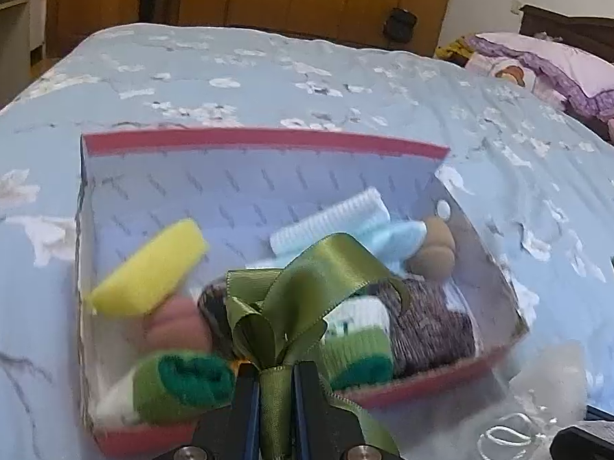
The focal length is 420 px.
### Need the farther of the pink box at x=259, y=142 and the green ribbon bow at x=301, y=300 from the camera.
the pink box

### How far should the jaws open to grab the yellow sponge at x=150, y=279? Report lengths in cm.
3.2 centimeters

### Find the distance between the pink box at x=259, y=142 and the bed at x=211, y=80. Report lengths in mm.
475 millimeters

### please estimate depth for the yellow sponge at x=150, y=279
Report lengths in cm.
22.2 centimeters

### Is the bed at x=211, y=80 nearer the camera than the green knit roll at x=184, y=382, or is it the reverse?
the green knit roll

